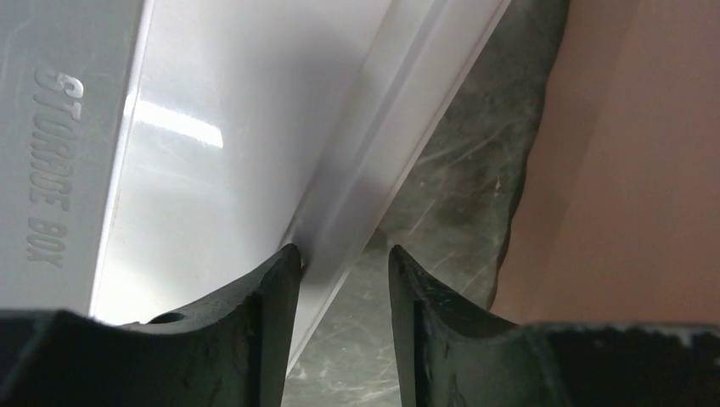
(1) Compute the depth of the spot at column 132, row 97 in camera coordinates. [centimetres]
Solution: 12 centimetres
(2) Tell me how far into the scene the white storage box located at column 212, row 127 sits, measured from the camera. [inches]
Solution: 5 inches
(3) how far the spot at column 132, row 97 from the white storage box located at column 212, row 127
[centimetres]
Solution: 3 centimetres
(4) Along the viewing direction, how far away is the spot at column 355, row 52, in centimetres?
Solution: 12 centimetres
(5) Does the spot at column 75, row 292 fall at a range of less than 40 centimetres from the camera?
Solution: yes
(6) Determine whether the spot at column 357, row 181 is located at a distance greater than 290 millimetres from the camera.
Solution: no
